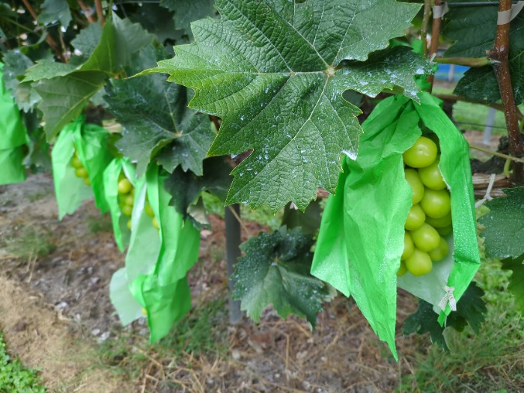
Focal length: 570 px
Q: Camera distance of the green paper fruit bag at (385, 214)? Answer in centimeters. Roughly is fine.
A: I'd say 62 cm.
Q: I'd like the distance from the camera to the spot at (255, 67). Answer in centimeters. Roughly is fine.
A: About 61 cm.
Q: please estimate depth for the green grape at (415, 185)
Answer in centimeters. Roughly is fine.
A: I'd say 65 cm.
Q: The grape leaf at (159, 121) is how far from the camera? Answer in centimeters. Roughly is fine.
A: 90 cm.
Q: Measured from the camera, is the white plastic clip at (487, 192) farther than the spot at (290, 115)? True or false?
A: True
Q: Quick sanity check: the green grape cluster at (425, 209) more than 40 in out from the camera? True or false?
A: False
